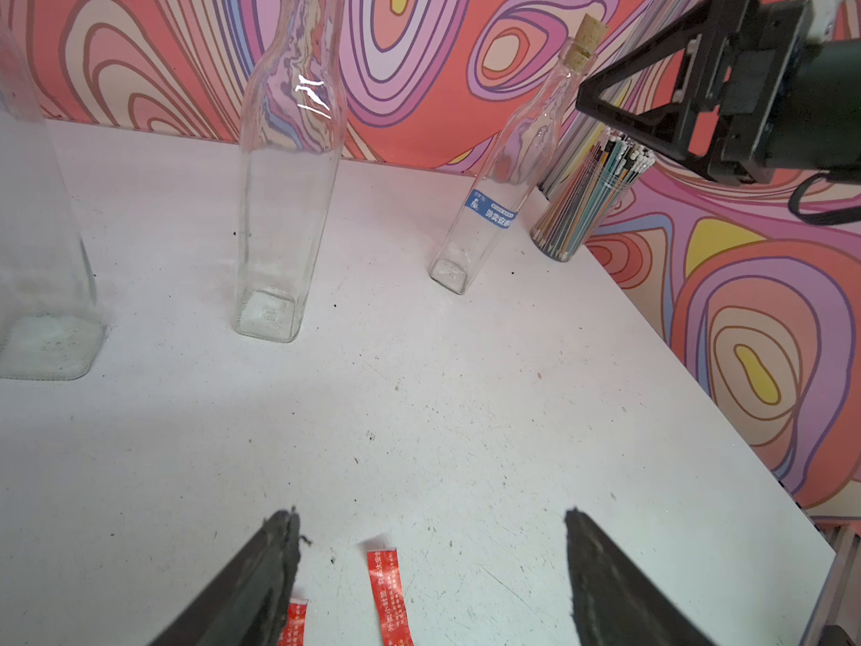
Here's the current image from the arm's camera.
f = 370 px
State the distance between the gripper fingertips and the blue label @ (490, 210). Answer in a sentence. The blue label @ (490, 210) sits 0.334 m from the gripper's fingertips.
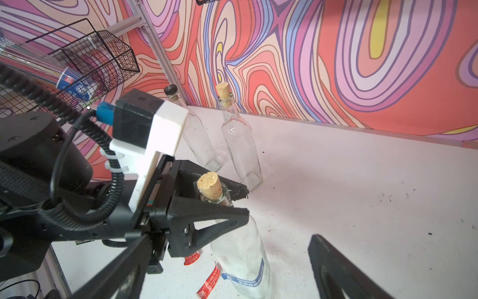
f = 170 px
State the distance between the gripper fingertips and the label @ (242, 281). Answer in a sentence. The label @ (242, 281) sits 0.189 m from the gripper's fingertips.
